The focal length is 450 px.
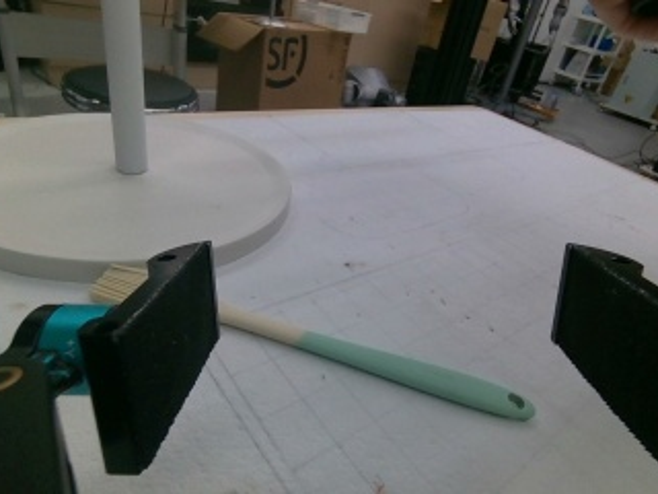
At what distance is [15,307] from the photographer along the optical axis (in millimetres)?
195

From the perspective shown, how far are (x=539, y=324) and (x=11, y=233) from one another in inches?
11.10

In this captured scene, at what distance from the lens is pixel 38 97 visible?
76.38 inches

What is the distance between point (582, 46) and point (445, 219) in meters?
4.301

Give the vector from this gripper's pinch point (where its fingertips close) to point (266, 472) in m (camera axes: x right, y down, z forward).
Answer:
(-0.035, 0.070, 0.041)

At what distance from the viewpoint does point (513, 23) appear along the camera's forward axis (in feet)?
10.306

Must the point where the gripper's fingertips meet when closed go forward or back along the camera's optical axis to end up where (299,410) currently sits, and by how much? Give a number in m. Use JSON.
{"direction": "forward", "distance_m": 0.064}

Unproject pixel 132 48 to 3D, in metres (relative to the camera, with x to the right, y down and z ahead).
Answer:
(-0.109, -0.111, 0.252)

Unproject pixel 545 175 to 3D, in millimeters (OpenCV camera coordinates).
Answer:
(239, -78, 481)

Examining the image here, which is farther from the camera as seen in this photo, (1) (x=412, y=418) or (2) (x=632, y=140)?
(2) (x=632, y=140)

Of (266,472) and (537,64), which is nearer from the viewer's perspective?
(266,472)

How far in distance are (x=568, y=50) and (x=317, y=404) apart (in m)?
4.561

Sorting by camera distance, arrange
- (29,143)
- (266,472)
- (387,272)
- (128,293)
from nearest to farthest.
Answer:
(266,472) < (128,293) < (387,272) < (29,143)

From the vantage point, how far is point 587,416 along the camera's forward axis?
7.90 inches

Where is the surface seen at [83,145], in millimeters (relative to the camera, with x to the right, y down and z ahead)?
(-169, -70, 312)

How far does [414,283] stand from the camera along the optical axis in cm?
26.5

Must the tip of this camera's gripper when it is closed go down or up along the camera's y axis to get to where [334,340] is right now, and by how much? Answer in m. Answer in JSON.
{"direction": "down", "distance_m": 0.035}

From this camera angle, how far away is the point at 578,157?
57.1 cm

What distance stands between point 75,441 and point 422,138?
44.2 cm

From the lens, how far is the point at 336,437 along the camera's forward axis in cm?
17.0

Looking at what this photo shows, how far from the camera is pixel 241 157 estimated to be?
1.130 ft

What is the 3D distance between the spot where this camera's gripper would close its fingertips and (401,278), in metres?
0.157

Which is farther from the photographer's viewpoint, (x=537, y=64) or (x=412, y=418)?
(x=537, y=64)

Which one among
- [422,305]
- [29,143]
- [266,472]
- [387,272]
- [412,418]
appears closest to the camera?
[266,472]

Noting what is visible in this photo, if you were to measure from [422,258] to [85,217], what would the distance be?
0.198 meters

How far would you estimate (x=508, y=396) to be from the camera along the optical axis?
19.3 cm

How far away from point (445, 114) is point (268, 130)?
0.967 ft
